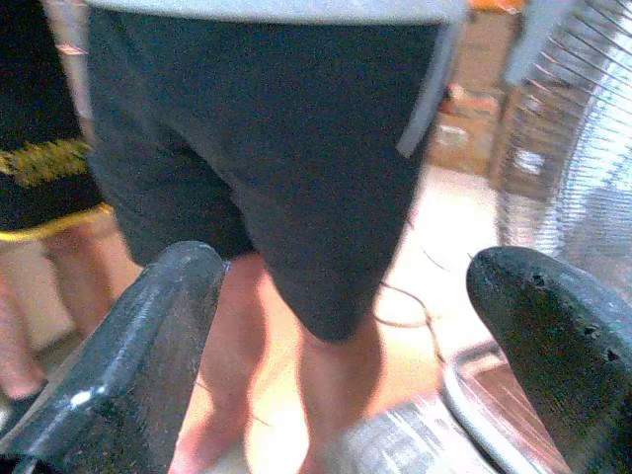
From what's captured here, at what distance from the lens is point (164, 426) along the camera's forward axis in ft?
0.223

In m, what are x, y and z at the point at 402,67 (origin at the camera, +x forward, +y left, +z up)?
(0.253, -0.056, 0.104)

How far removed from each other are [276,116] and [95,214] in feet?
1.698

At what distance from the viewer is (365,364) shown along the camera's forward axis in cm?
52.4

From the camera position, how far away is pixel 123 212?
424 millimetres

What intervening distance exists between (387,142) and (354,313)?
0.585 ft

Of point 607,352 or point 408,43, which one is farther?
point 408,43

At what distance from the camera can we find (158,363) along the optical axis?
0.065 m

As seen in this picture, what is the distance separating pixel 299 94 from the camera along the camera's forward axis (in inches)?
10.04

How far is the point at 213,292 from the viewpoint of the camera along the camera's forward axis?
9.7 centimetres

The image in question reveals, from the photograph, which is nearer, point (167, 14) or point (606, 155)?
point (167, 14)

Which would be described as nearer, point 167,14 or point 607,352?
point 607,352

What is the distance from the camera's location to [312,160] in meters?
0.282

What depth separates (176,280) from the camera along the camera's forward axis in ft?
0.250

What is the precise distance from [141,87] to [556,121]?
1.087 ft

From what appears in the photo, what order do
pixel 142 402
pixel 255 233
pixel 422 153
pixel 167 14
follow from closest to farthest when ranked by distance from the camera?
pixel 142 402, pixel 167 14, pixel 422 153, pixel 255 233

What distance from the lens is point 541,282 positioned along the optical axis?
0.075 meters

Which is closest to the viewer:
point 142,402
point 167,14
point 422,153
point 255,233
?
point 142,402

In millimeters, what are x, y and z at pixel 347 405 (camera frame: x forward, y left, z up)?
(551, -45, -242)

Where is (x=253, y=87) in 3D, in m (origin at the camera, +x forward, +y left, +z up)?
(0.257, 0.040, 0.092)

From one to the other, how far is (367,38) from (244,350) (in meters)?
0.509

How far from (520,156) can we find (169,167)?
31.9 cm

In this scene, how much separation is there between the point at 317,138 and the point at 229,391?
0.583m
